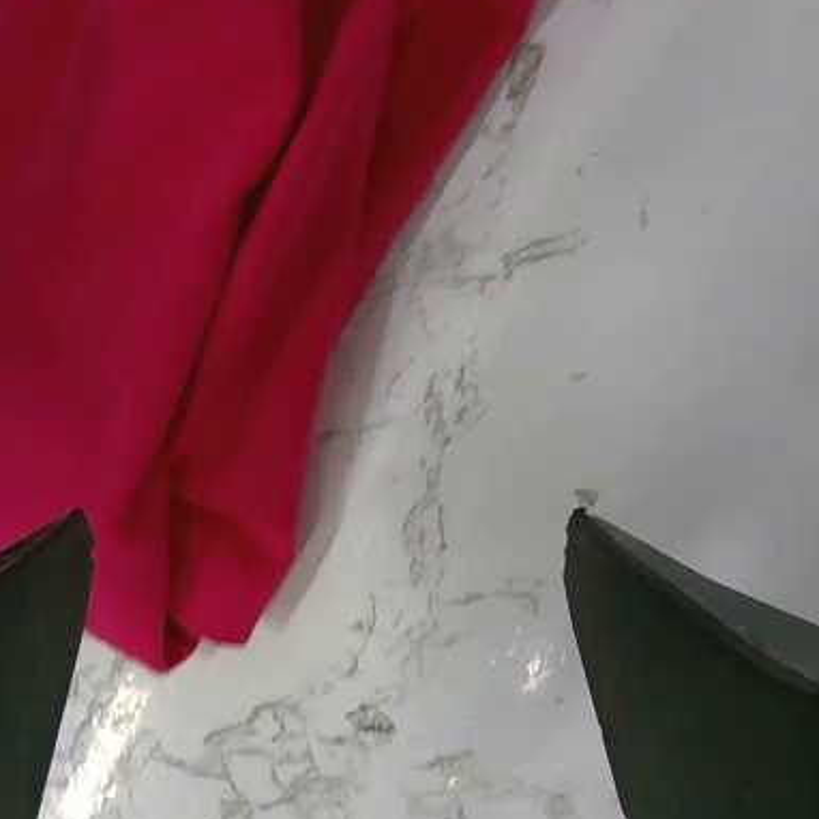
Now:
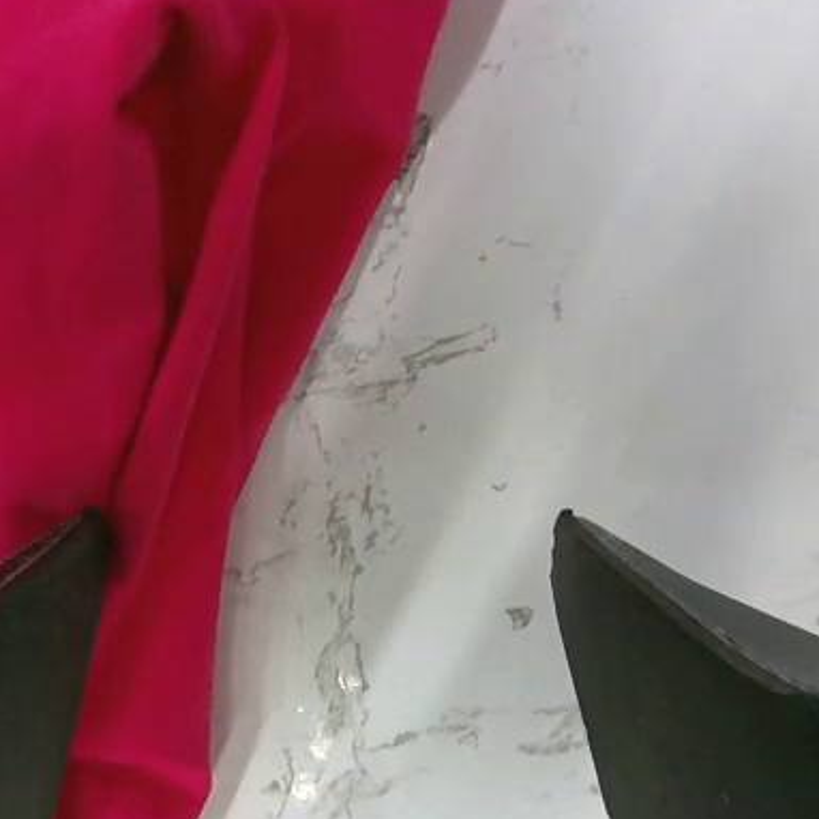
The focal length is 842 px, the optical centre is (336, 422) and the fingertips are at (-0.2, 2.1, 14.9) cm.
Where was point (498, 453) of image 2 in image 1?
[579, 347]
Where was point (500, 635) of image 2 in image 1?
[567, 512]
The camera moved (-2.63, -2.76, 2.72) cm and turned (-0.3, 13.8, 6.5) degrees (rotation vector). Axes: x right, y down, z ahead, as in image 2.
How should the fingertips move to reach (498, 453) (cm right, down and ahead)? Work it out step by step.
Match in image 1: (579, 347)
Lens distortion: small
Corrected for the turn = (579, 347) rotated by (0.3, -13.8, -6.5) degrees = (360, 331)
Shift in x = 360 - 498 = -138 px
Pixels from centre = 360 - 336 = 24 px
Depth = (focal length * move right - pixels from centre * move ahead) / shift = (842 * (-2.63) - 24 * 2.72) / (-138) = (-2214.46 - 65.28) / (-138) = -2279.74 / (-138) = 16.5 cm
Right of the camera = (x - centre x) * depth / focal length = (498 - 336) * 16.5 / 842 = 3.2 cm
Down from the camera = (y - centre y) * depth / focal length = (453 - 422) * 16.5 / 842 = 0.6 cm
From the fingertips = (right, down, depth) - fingertips = (3.2, 0.6, 16.5) - (-0.2, 2.1, 14.9) = (3.4, -1.5, 1.6) cm
Between the fingers? no
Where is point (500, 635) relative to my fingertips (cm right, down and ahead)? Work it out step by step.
Match in image 1: (567, 512)
Lens distortion: small
Corrected for the turn = (567, 512) rotated by (0.3, -13.8, -6.5) degrees = (367, 490)
Shift in y = 490 - 635 = -145 px
Pixels from centre = 490 - 422 = 68 px
Depth = (focal length * move down - pixels from centre * move ahead) / shift = (842 * (-2.76) - 68 * 2.72) / (-145) = (-2323.92 - 184.96) / (-145) = -2508.88 / (-145) = 17.3 cm
Right of the camera = (x - centre x) * depth / focal length = (500 - 336) * 17.3 / 842 = 3.4 cm
Down from the camera = (y - centre y) * depth / focal length = (635 - 422) * 17.3 / 842 = 4.4 cm
From the fingertips = (right, down, depth) - fingertips = (3.4, 4.4, 17.3) - (-0.2, 2.1, 14.9) = (3.6, 2.3, 2.4) cm
Between the fingers? no
